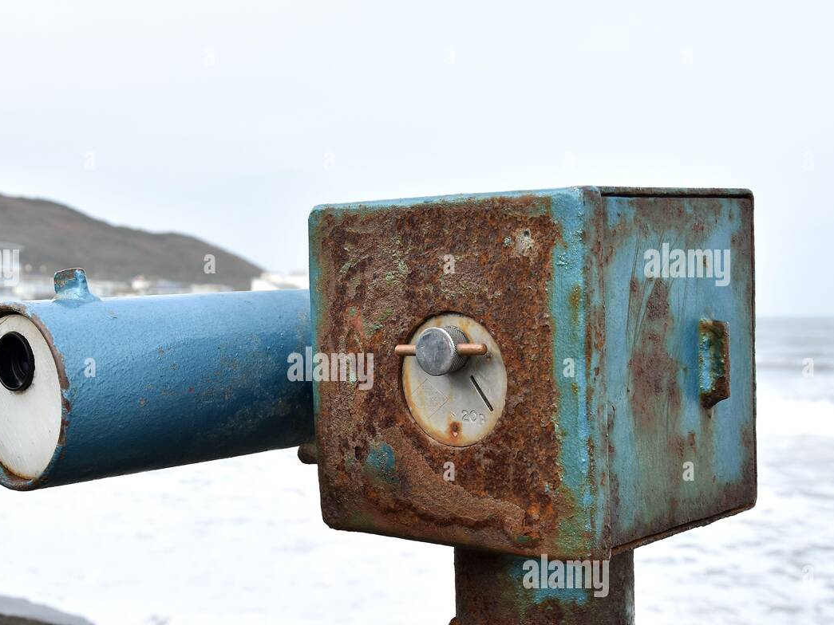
Prompt: Ignore everything else; how wide is the rusty metal housing box near (567, 355)?
Options: 22cm | 10cm | 5cm | 2cm
Response: 22cm

Prompt: Hey, how wide's the round coin mechanism dial near (454, 379)?
Options: 16cm | 8cm
Response: 8cm

